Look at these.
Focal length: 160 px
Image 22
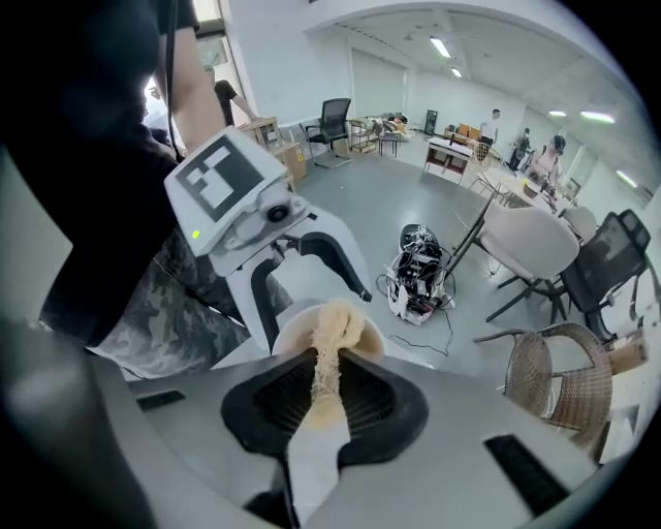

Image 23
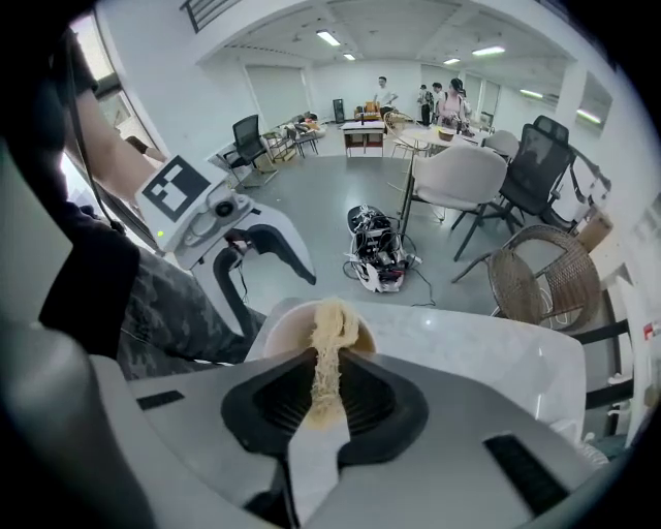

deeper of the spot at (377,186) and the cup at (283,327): The spot at (377,186).
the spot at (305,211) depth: 149 cm.
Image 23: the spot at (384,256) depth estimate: 95 cm.
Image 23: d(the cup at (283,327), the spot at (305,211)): 152 cm.
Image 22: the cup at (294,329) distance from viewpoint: 13 cm.
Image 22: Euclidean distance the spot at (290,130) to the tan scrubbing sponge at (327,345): 253 cm.
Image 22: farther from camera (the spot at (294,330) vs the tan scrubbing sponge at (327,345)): The spot at (294,330).
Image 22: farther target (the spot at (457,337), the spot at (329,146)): The spot at (329,146).
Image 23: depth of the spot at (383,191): 147 cm.
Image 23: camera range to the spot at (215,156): 155 cm.
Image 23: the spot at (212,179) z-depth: 11 cm.
